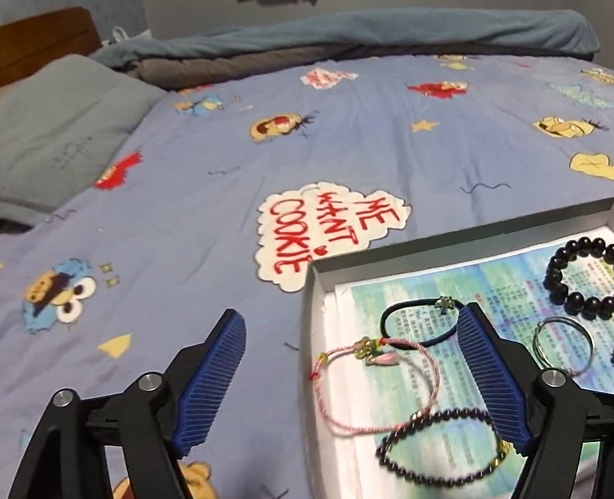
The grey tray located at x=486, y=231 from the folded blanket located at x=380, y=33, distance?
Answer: 908 mm.
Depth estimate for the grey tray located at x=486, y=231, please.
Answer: 234 mm.
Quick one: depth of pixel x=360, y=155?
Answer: 425 mm.
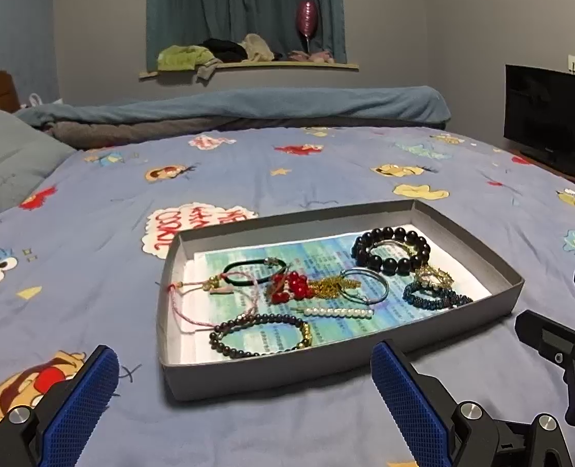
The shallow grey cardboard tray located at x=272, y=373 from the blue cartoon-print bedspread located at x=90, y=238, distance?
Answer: 330 mm.
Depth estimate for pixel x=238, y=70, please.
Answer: 2046 mm.
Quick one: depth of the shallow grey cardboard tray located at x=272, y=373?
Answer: 173 mm.
